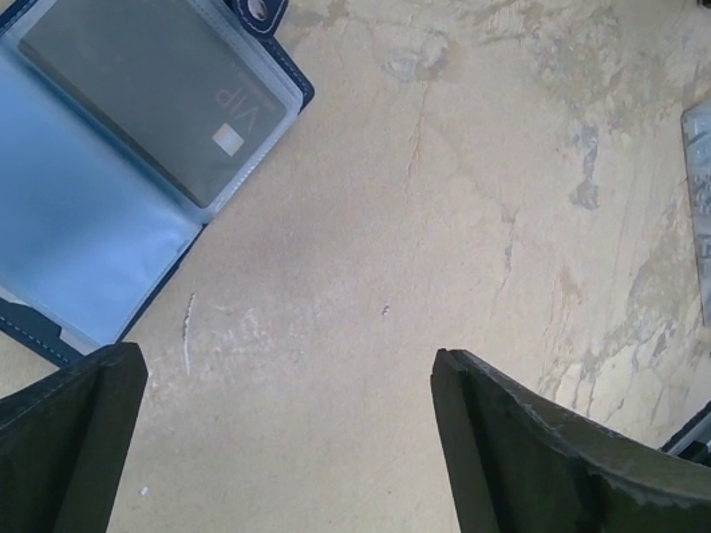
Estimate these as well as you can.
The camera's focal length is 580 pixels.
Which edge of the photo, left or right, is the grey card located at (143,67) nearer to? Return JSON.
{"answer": "left"}
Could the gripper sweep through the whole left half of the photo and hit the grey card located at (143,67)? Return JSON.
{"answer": "yes"}
